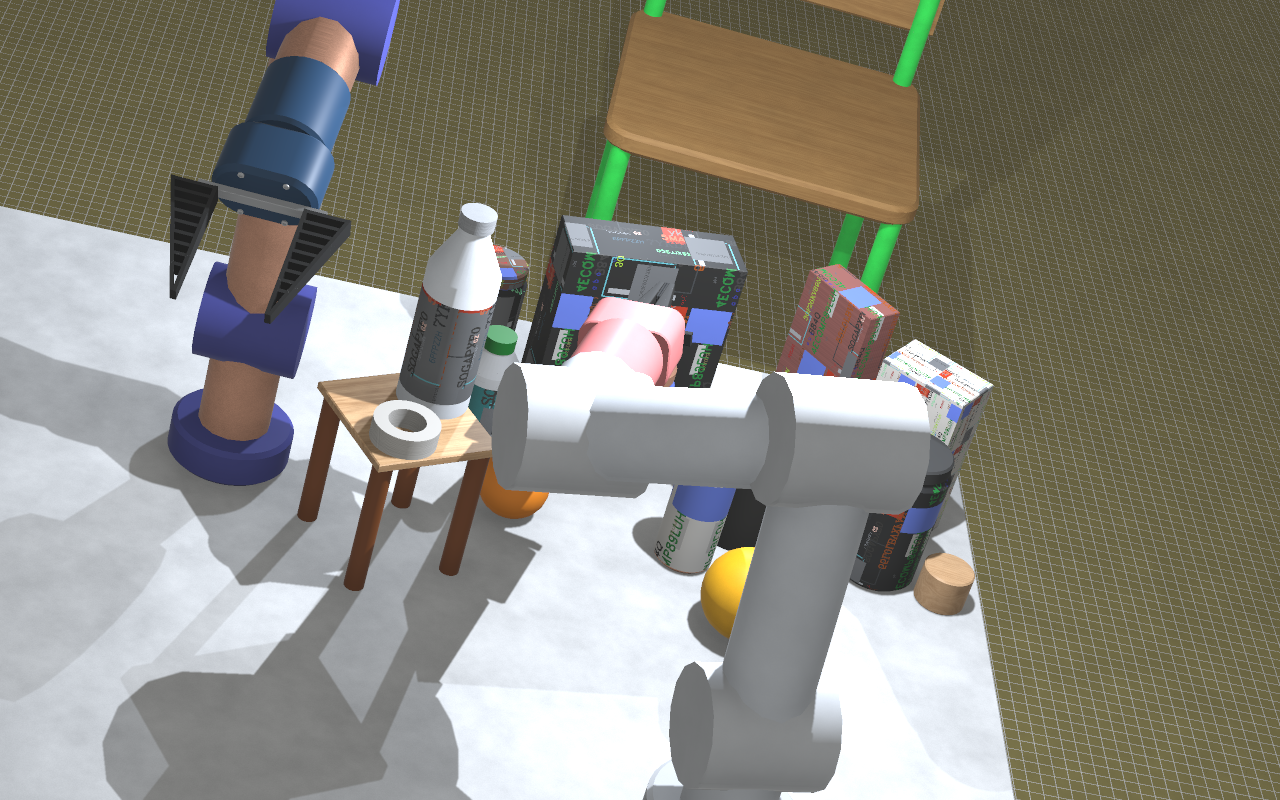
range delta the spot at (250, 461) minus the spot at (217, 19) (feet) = -7.3
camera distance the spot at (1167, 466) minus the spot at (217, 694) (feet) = 6.6
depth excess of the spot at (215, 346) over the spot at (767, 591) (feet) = 1.0
